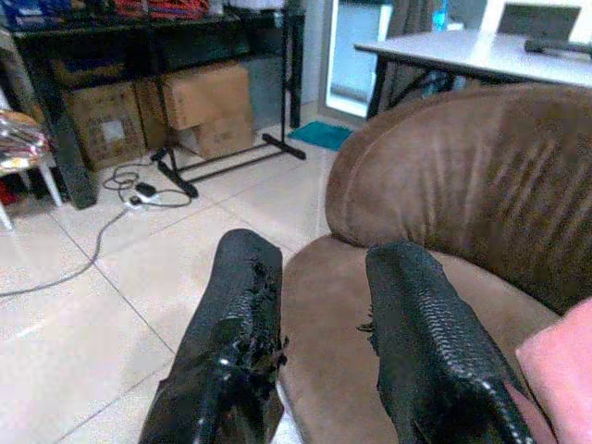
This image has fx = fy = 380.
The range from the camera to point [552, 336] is 542 millimeters.
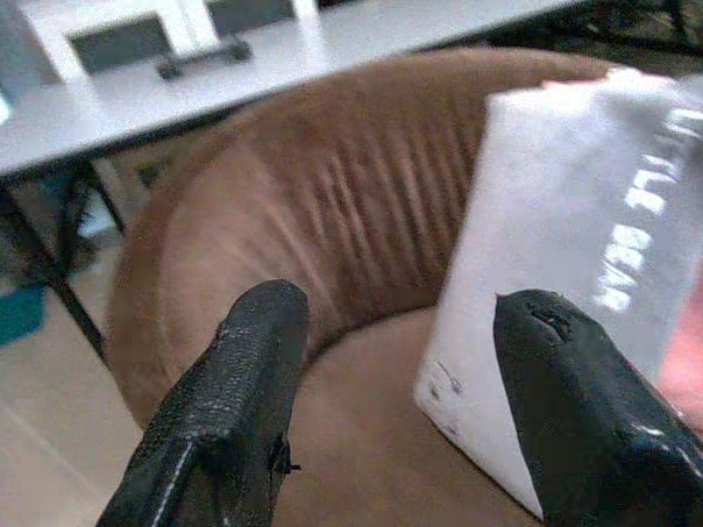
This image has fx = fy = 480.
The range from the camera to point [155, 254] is 578 millimeters.
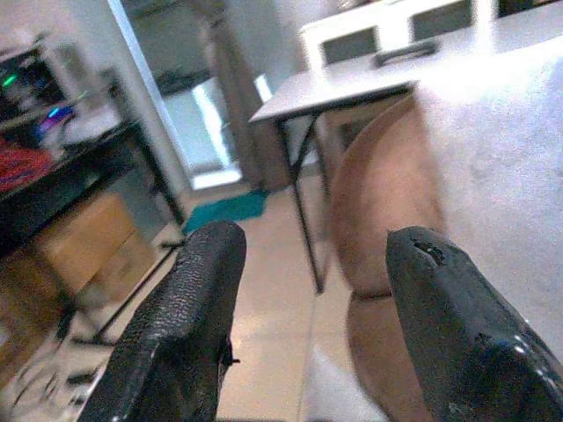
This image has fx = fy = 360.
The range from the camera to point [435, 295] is 71 millimeters.
